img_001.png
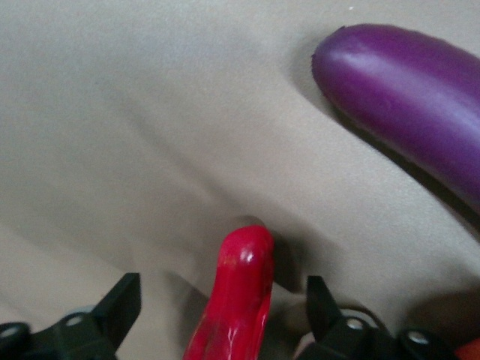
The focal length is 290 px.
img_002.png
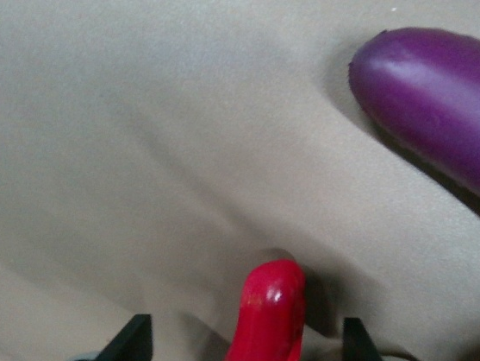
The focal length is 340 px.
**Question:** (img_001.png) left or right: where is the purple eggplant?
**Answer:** right

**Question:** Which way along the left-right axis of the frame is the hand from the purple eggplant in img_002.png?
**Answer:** left

